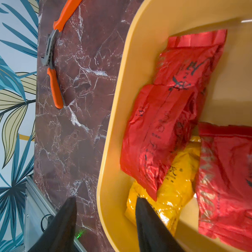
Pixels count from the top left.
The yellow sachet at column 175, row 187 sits 0.136m from the camera.
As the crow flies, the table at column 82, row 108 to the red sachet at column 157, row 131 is 0.195m.
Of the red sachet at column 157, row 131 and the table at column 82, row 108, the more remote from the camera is the table.
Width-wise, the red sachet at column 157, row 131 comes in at 0.061m.
